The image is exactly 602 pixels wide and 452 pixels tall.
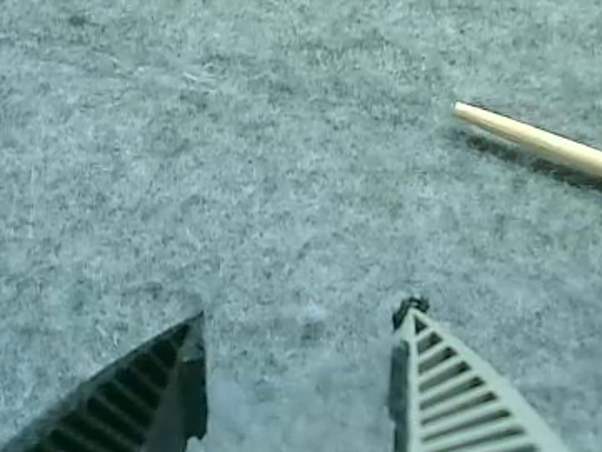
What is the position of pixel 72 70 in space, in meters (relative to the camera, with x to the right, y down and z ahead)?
(-0.063, -0.043, 0.204)

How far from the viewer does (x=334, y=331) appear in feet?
0.57

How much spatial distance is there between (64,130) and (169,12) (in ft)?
0.15

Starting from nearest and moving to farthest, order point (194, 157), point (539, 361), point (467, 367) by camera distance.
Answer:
point (467, 367)
point (539, 361)
point (194, 157)

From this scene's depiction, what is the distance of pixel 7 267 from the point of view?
18.1 centimetres

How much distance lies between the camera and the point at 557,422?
16.4 centimetres

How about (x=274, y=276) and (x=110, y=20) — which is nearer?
(x=274, y=276)

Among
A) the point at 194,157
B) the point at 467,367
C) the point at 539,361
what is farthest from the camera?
the point at 194,157

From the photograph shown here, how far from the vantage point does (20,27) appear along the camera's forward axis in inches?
8.29

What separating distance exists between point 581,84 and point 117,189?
0.12 m

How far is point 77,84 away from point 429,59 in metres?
0.10

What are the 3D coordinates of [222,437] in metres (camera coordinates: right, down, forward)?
(-0.017, 0.046, 0.163)

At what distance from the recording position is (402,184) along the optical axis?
0.614 feet

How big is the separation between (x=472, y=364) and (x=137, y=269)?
9.4 centimetres

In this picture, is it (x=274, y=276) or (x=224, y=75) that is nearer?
(x=274, y=276)

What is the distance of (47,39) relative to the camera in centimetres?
20.9

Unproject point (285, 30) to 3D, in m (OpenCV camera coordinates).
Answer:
(-0.004, -0.054, 0.207)

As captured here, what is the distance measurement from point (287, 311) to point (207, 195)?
0.119 ft

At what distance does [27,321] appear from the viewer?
17.5cm

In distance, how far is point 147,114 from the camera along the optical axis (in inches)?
7.78

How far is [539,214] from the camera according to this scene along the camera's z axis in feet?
0.60

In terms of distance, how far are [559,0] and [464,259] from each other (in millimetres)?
81
